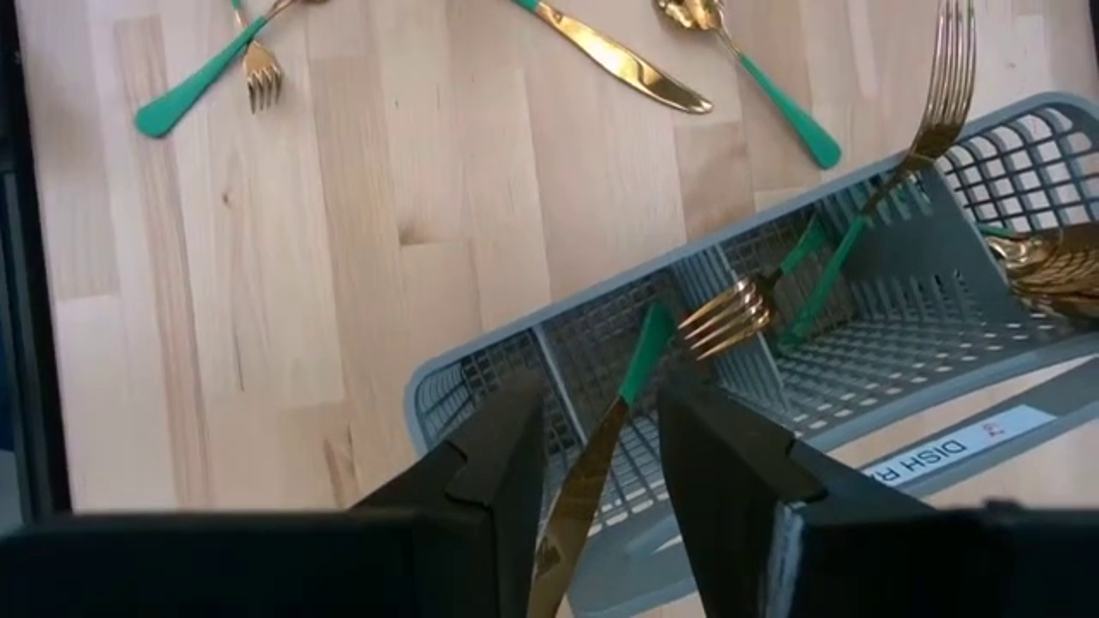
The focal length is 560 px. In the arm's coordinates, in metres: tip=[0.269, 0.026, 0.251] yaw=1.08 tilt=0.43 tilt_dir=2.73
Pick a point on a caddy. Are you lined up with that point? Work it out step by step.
Caddy: pixel (893, 327)
Where the gripper would land: (580, 363)
Error right in the image: about 0.170 m
Error up in the image: about 0.022 m
Image right, in the arm's axes = (cos(yaw), sin(yaw)) = (cos(1.08), sin(1.08)) = (0.471, 0.882)
Image up, in the arm's axes = (-sin(yaw), cos(yaw)) = (-0.882, 0.471)
Move = error right * image right + error up * image up = 0.170 * (0.471, 0.882) + 0.022 * (-0.882, 0.471) = (0.061, 0.160) m
Goal = tip + move = (0.269, 0.026) + (0.061, 0.160) = (0.330, 0.186) m
Distance to move = sqrt(0.061^2 + 0.160^2) = 0.171 m
Lined up (within 0.02 m)? 0.171 >= 0.02, so no
